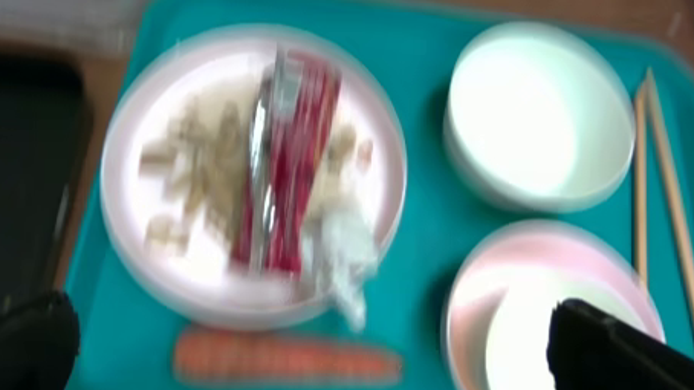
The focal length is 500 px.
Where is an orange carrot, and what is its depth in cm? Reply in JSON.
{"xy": [219, 357], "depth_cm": 25.9}
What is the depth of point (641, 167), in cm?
35.2
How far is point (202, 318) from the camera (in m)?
0.28
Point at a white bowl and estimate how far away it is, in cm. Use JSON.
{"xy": [538, 127], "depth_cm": 35.3}
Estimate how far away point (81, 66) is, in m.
0.34
